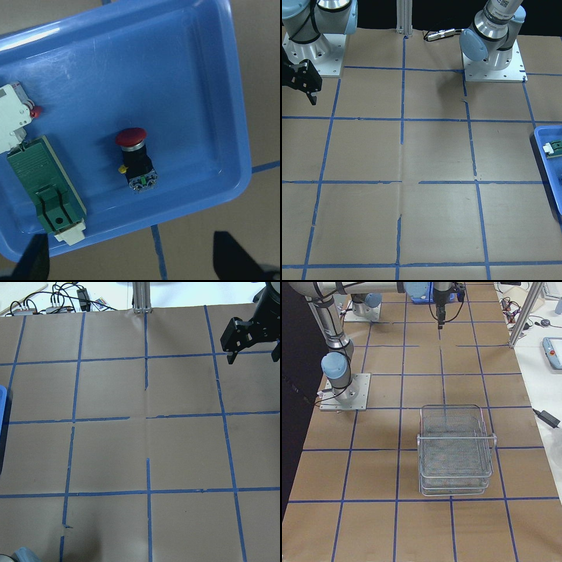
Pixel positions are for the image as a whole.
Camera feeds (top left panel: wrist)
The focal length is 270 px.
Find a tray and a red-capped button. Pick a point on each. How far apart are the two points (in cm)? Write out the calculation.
Tray: at (164, 64), depth: about 31.7 cm
Red-capped button: at (135, 159), depth: about 31.6 cm
Offset across the image: about 11.6 cm
Depth offset = 31.7 - 31.6 = 0.1 cm
Distance = sqrt(offset across the image^2 + depth offset^2) = sqrt(11.6^2 + 0.1^2) = 11.6 cm
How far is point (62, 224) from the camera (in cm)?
31.6
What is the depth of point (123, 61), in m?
0.312
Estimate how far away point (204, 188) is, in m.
0.361
